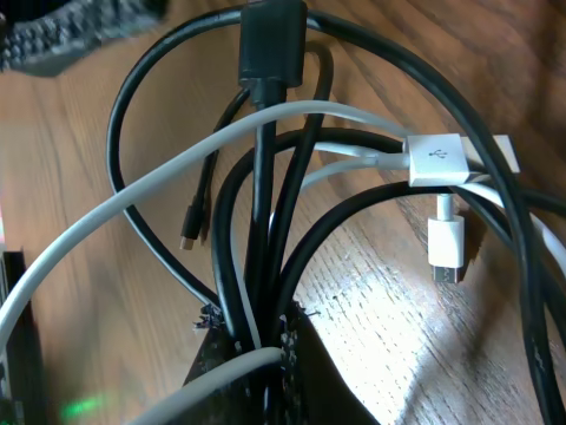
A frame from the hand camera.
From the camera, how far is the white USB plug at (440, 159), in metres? approx. 0.098 m
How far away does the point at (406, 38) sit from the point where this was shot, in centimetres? approx. 14.9 cm
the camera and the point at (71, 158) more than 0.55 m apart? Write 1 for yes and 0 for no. 0
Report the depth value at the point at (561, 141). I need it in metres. approx. 0.117 m
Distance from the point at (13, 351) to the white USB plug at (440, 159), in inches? approx. 18.0 in
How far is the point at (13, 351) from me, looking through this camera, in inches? approx. 14.9 in
